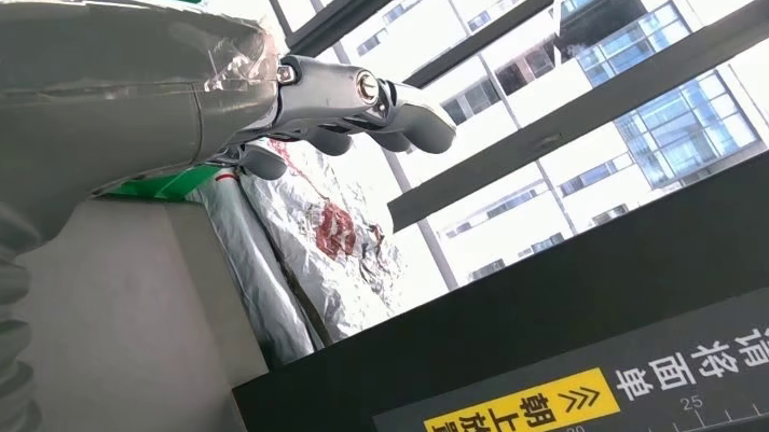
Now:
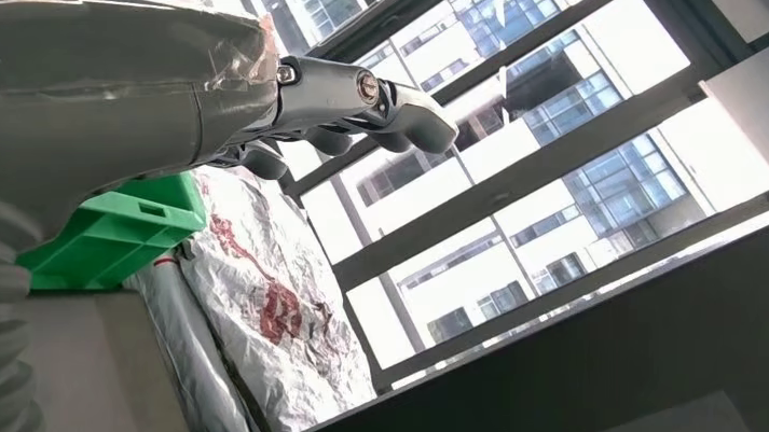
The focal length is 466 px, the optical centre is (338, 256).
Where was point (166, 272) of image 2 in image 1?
[227, 187]
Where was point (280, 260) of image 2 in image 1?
[334, 182]
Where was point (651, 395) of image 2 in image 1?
[728, 281]
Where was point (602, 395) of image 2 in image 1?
[675, 282]
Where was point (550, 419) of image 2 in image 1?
[618, 306]
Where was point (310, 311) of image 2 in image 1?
[363, 232]
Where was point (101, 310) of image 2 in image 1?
[171, 218]
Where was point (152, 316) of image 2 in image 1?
[215, 229]
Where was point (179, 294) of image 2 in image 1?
[240, 209]
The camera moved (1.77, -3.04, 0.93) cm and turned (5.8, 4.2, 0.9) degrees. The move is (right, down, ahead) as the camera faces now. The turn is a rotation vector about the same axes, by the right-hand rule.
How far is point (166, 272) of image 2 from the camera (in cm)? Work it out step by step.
Same point in image 1: (227, 187)
Lens distortion: small
Corrected for the turn = (227, 187) rotated by (-5.8, -4.2, -0.9) degrees = (191, 236)
Parallax in y = 236 − 272 = -36 px
Pixels from centre = 236 − 256 = -20 px
Depth = (focal length × move down − pixels from centre × move ahead) ÷ parallax = (466 × (-3.04) − (-20) × 0.93) ÷ (-36) = (-1416.64 − (-18.6)) ÷ (-36) = -1398.04 ÷ (-36) = 38.8 cm
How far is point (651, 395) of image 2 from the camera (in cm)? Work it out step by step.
Same point in image 1: (728, 281)
Lens distortion: small
Corrected for the turn = (728, 281) rotated by (-5.8, -4.2, -0.9) degrees = (677, 320)
Parallax in y = 320 − 395 = -75 px
Pixels from centre = 320 − 256 = 64 px
Depth = (focal length × move down − pixels from centre × move ahead) ÷ parallax = (466 × (-3.04) − 64 × 0.93) ÷ (-75) = (-1416.64 − 59.52) ÷ (-75) = -1476.16 ÷ (-75) = 19.7 cm
